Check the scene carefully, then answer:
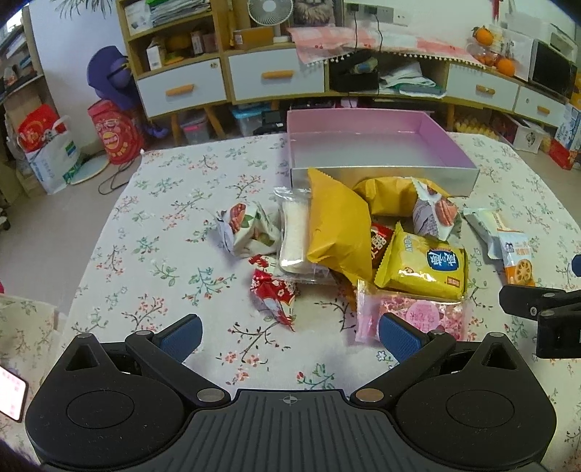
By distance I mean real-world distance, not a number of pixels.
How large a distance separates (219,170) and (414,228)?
29.1 centimetres

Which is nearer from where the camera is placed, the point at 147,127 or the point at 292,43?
the point at 292,43

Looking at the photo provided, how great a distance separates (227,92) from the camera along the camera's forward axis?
3.053ft

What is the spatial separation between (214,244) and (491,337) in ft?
0.90

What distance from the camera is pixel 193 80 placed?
34.06 inches

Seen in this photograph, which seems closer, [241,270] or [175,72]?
[241,270]

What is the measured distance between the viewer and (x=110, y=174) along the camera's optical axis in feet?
3.60

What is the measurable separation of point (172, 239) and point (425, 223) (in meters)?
0.28

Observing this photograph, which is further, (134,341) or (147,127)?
(147,127)

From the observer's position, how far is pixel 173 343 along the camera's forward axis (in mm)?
107

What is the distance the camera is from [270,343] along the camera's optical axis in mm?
217

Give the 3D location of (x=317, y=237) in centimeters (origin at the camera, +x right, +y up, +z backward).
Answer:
(2.0, 1.0, -20.6)

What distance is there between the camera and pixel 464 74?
82.6 centimetres

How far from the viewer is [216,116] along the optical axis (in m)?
1.06

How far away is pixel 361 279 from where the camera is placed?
8.55 inches

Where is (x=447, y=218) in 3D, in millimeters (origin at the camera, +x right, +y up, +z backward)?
(141, 29, -215)

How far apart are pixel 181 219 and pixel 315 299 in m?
0.20

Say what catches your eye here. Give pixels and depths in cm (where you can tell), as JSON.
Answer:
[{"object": "phone", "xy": [11, 392]}, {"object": "yellow printed packet", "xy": [425, 267], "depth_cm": 20.8}, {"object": "big plain yellow bag", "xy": [338, 229], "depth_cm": 20.8}, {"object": "red wrapper", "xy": [272, 291], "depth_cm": 21.4}, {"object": "empty pink box", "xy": [378, 145], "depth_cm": 41.1}, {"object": "orange lotus-root packet", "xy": [517, 254], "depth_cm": 21.7}]
